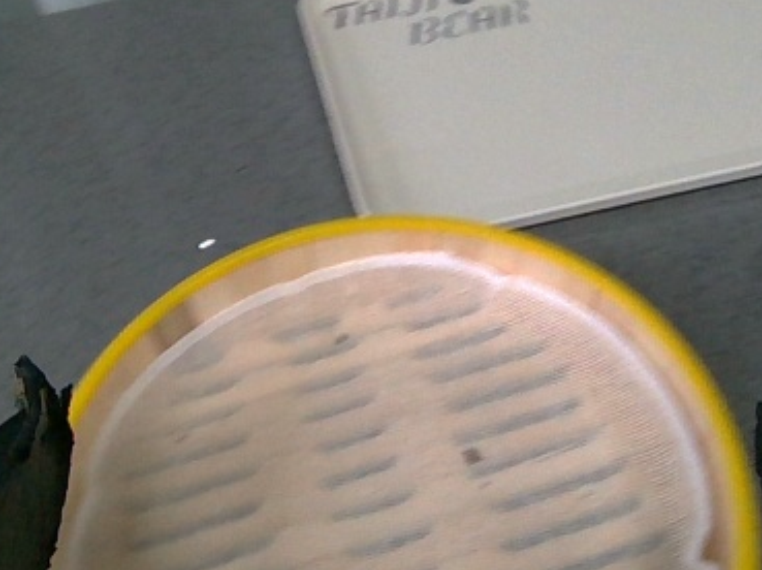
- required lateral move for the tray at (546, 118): right
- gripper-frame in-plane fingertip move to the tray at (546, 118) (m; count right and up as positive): 0.113, -0.098
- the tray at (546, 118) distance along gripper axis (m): 0.364
